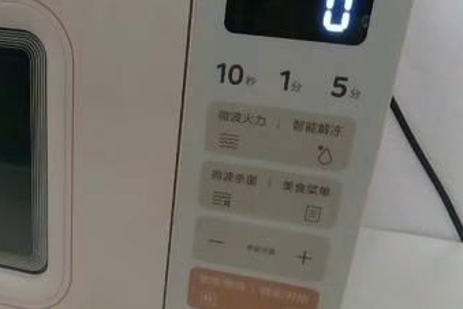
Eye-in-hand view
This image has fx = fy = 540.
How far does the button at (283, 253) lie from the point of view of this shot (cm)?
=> 23.7 cm
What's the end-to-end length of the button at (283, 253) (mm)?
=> 58 mm
